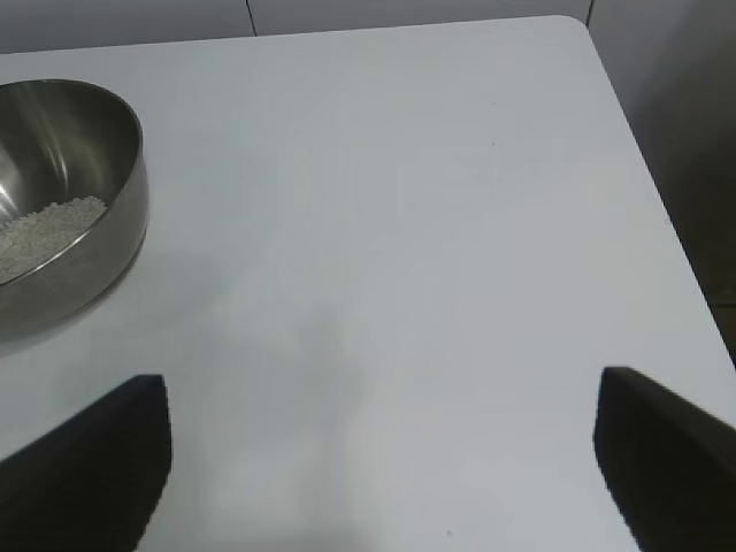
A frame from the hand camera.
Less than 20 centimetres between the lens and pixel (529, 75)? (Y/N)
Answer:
N
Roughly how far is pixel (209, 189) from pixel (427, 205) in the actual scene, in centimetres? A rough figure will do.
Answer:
Looks like 17 centimetres.
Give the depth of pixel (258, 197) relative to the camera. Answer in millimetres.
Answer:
Somewhere near 446 millimetres.
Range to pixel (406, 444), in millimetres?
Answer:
Depth: 320 millimetres.
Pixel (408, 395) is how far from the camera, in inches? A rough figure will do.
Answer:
Looks like 13 inches.
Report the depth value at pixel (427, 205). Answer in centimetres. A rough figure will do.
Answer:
Around 43 centimetres.
